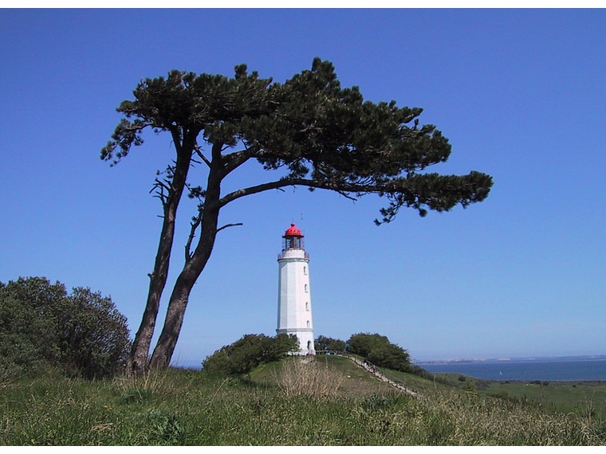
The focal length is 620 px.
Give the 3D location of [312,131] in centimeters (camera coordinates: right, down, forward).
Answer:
(18, -185, 1191)

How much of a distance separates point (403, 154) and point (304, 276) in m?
23.0

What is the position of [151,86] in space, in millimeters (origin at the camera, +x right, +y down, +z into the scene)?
(-2839, -2631, 11501)

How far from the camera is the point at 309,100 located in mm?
11710

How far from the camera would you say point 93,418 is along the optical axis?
6252 millimetres

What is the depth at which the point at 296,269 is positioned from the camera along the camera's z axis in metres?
34.3

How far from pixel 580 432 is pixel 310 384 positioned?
3447mm

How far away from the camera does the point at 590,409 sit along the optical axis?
736 cm

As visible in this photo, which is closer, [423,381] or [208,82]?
[208,82]

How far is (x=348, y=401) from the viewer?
788cm

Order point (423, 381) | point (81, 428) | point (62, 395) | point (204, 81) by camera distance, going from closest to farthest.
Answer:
1. point (81, 428)
2. point (62, 395)
3. point (204, 81)
4. point (423, 381)

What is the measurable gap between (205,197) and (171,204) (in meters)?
0.70

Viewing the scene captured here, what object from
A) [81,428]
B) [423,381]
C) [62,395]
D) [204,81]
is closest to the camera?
[81,428]

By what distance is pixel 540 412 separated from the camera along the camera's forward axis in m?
7.57

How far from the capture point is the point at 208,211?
12175mm

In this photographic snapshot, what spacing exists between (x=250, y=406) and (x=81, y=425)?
2077mm

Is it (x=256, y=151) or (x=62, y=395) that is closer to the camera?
(x=62, y=395)

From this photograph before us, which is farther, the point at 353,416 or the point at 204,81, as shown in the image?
the point at 204,81

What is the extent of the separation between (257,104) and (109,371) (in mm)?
6633

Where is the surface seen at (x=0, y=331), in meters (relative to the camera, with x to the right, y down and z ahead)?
(-6.59, 2.28, 13.33)

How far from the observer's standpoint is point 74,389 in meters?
8.50

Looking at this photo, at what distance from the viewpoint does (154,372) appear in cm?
954

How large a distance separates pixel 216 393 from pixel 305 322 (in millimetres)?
25839
